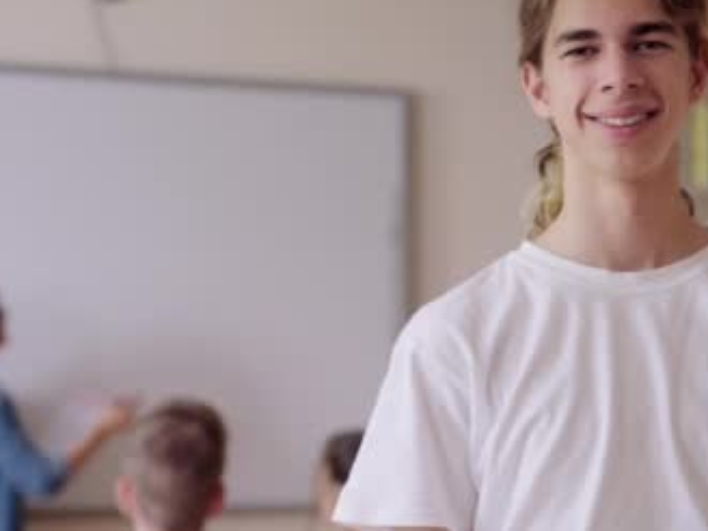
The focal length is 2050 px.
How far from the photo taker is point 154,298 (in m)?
6.15

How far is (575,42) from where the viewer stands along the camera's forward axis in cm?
160

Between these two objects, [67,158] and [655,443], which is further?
[67,158]

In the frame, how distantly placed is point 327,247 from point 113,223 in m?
0.70

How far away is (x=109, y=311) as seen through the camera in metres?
6.09

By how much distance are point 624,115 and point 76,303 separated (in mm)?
4612

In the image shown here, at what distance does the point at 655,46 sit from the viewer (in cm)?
159

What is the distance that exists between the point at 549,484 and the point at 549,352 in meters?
0.10

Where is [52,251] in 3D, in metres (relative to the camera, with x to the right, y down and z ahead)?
(-0.88, -0.04, 6.02)

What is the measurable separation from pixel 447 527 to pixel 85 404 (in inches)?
180

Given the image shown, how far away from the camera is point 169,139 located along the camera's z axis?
20.3 feet

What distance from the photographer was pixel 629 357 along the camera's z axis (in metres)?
1.57

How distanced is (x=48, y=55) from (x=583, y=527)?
15.5ft

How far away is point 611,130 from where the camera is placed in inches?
61.5

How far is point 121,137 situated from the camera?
20.0 ft

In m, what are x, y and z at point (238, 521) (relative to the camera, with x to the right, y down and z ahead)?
(-0.35, 0.79, 6.31)

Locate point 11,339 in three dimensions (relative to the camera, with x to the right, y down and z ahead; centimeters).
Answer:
(-99, 22, 596)

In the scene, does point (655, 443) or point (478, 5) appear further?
point (478, 5)

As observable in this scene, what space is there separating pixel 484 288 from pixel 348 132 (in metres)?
4.86

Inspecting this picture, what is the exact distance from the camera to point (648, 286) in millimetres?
1589

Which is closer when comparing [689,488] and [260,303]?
[689,488]
